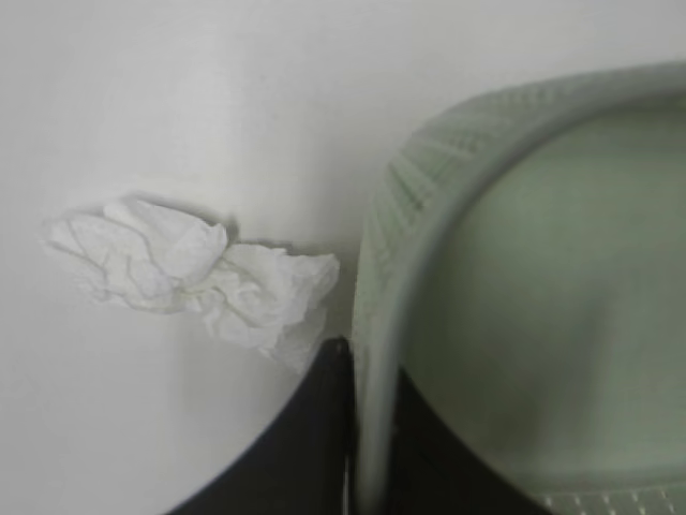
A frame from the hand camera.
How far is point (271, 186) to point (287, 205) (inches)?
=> 0.4 inches
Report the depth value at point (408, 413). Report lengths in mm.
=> 86 millimeters
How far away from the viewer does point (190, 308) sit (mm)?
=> 183 millimeters
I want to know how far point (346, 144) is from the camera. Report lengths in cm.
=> 19.2 centimeters
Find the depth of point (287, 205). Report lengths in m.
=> 0.193 meters
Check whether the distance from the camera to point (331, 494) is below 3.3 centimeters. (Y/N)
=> N
